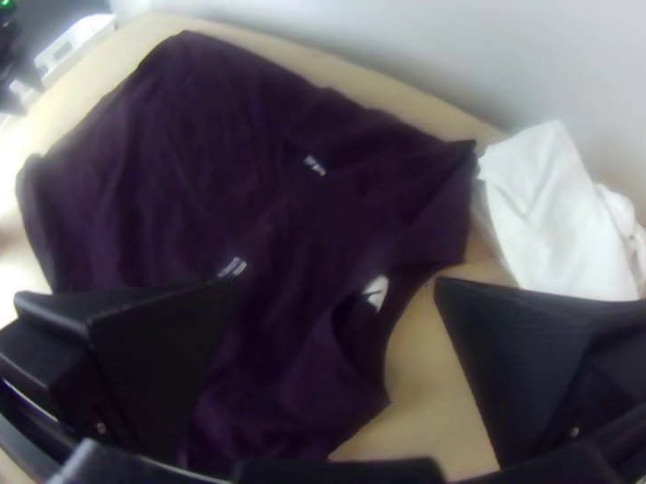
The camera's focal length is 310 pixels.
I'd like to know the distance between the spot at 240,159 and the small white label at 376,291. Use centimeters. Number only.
22.3
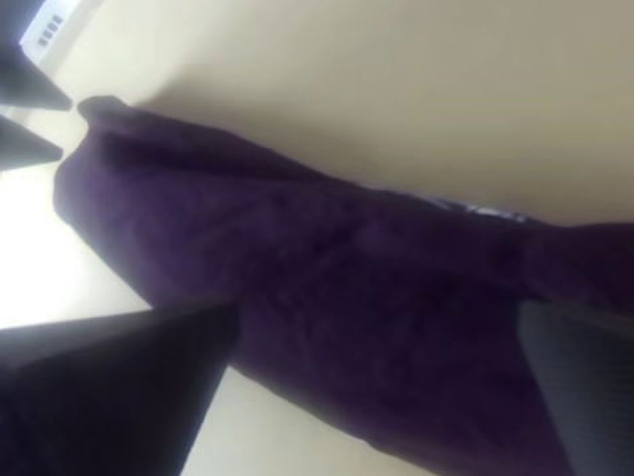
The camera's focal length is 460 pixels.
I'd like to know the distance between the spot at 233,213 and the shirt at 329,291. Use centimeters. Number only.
7.5
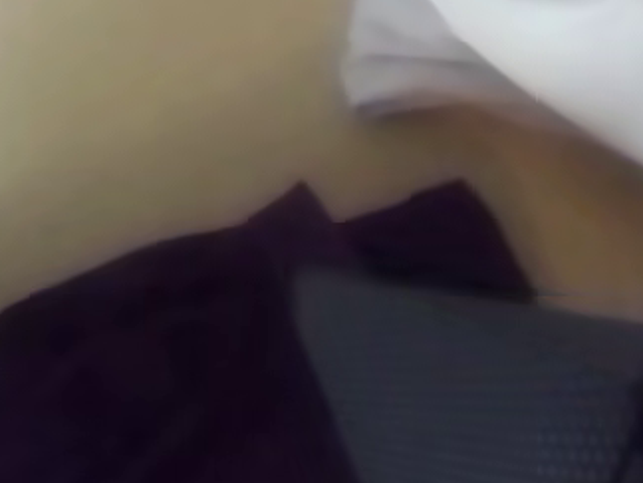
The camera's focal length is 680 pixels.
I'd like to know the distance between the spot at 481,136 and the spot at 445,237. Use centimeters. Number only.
4.3
